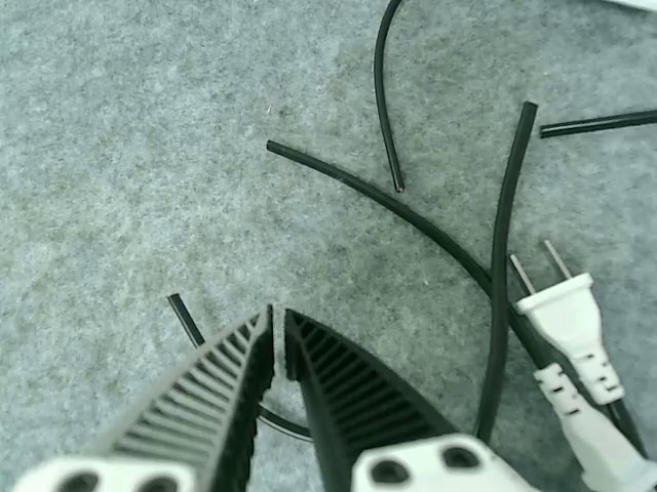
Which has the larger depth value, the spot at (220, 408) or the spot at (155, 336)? The spot at (155, 336)
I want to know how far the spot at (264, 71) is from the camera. About 179 mm
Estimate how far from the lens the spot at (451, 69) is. About 167 mm
